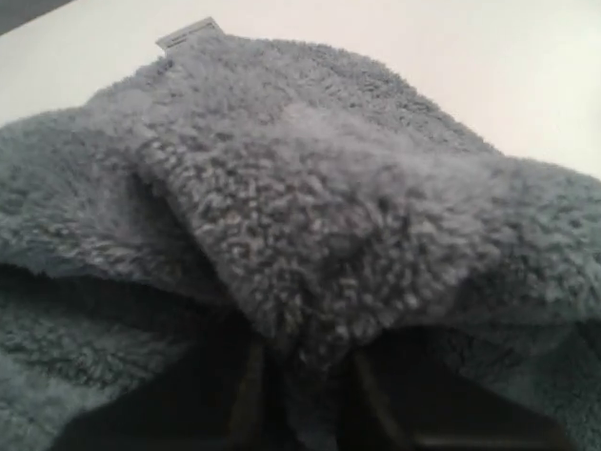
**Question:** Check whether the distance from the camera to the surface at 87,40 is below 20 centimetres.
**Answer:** No

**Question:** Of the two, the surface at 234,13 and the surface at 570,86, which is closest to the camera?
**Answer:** The surface at 570,86

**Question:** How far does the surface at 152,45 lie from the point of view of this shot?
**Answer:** 28.0 centimetres

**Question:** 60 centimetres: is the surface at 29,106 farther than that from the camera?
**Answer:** No

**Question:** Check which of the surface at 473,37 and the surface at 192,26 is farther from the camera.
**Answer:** The surface at 192,26

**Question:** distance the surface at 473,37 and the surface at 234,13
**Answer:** 13.6 centimetres

